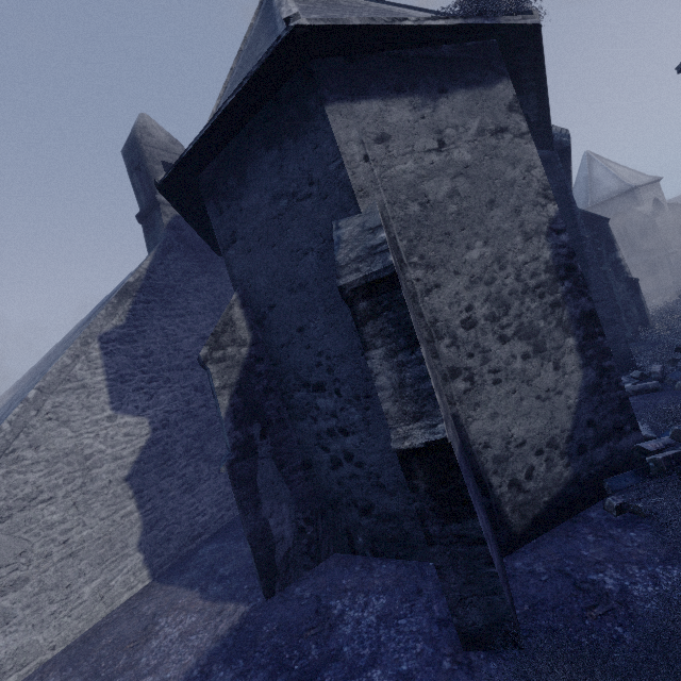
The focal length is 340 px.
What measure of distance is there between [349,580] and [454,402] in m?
3.22

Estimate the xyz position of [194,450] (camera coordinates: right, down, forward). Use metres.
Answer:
(-3.88, 2.92, 9.04)

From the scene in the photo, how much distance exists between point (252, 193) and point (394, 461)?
16.1 feet

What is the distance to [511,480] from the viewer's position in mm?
4773

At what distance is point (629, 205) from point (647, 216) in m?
1.51

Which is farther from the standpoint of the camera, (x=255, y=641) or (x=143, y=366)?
(x=143, y=366)

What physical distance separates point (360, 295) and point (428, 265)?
60.5 inches

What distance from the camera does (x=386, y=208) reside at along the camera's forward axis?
4797 mm

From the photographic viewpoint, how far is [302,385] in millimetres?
5836

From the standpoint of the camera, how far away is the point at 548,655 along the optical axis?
8.68 feet

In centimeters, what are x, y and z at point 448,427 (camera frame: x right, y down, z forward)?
(121, 97, 383)

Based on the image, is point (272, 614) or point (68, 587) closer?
point (272, 614)

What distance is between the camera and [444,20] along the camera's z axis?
459cm

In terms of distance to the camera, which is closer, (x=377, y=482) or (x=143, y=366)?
(x=377, y=482)

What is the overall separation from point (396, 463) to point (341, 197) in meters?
3.95

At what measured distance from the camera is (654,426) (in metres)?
6.26

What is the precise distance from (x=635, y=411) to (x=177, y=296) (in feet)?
39.1

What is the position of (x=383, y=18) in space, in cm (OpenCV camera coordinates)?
(55, -411, 434)

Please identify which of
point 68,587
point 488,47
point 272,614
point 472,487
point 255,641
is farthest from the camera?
point 68,587

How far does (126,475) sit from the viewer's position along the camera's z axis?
7598mm

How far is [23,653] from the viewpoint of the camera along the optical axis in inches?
223

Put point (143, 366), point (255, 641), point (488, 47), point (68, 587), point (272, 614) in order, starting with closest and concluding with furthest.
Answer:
1. point (255, 641)
2. point (272, 614)
3. point (488, 47)
4. point (68, 587)
5. point (143, 366)

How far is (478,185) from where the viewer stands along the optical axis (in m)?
5.19
